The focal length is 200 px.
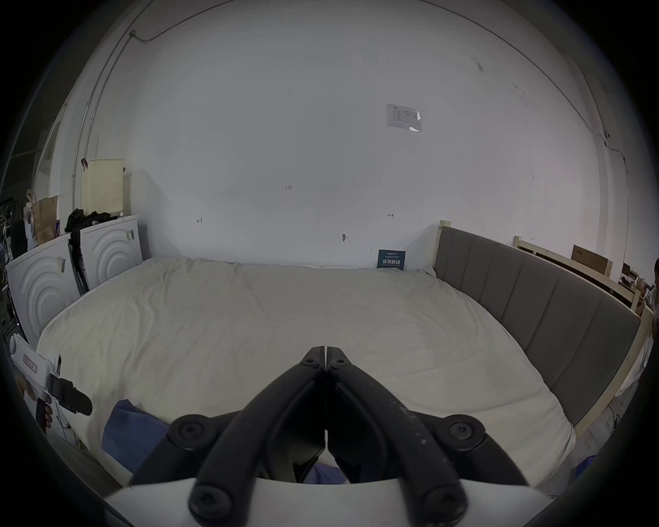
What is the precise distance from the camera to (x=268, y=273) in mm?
988

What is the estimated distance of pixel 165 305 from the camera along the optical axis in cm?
57.2

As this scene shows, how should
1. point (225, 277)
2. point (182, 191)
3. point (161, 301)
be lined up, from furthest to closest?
1. point (182, 191)
2. point (225, 277)
3. point (161, 301)

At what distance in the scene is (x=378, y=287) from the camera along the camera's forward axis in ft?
2.915

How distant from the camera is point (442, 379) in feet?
1.214

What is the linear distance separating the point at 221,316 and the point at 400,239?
1040 millimetres

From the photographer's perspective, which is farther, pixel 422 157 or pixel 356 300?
pixel 422 157

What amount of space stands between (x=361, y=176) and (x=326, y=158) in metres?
0.226

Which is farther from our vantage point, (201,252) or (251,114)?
(201,252)

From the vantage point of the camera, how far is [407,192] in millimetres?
1067

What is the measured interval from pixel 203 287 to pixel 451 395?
0.977m

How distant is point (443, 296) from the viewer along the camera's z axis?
0.771m

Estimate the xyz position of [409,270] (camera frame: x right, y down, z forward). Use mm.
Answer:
(490, 39, 1131)

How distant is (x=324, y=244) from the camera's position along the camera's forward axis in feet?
3.834

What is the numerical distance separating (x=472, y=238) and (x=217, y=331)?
1.071 metres

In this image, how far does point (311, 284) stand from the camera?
893mm

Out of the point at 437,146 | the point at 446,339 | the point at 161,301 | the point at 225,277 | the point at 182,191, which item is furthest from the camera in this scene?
the point at 182,191

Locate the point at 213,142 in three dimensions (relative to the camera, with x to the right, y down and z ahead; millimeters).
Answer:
(-764, -799, 964)

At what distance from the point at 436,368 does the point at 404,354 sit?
0.096 m

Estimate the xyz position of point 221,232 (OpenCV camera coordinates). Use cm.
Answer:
(-71.4, -20.9, 114.9)

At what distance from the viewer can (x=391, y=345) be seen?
0.505m

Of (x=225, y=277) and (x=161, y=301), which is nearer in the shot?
(x=161, y=301)

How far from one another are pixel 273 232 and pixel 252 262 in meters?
0.253
